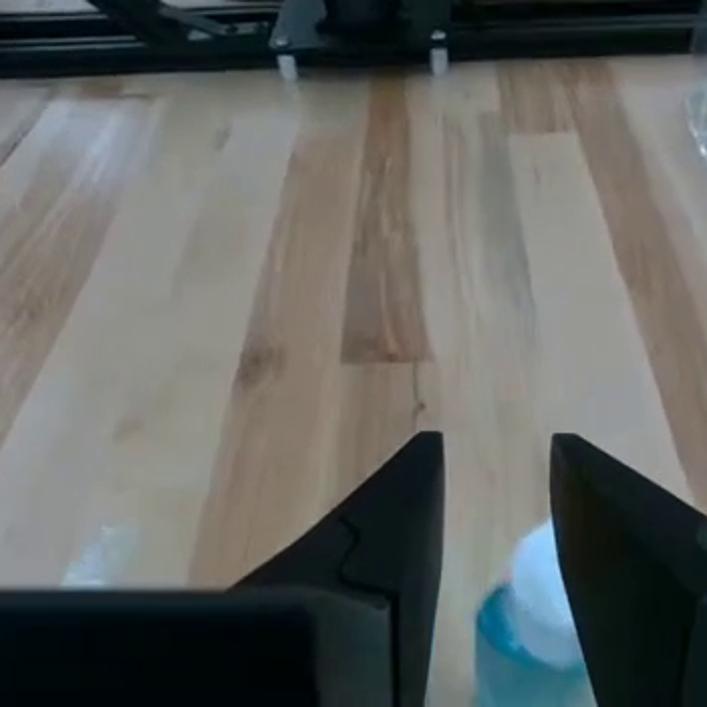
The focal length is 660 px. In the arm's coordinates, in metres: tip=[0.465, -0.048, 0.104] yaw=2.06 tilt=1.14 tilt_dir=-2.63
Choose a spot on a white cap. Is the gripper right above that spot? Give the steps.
White cap: at (540, 615)
Going straight down, the gripper lands at: (490, 591)
Offset right in the picture ≈ 0.009 m
Offset up in the picture ≈ -0.014 m
Picture right, in the arm's axes = (cos(yaw), sin(yaw)) = (cos(2.06), sin(2.06)) = (-0.470, 0.883)
Picture up, in the arm's axes = (-sin(yaw), cos(yaw)) = (-0.883, -0.470)
Move = offset right · picture right + offset up · picture up = 0.009 · (-0.470, 0.883) + (-0.014) · (-0.883, -0.470) = (0.008, 0.015) m
New position = tip + move = (0.465, -0.048) + (0.008, 0.015) = (0.473, -0.033) m
Distance to move = √(0.008² + 0.015²) = 0.017 m
Lined up (within 0.02 m)? 0.017 < 0.02, so yes
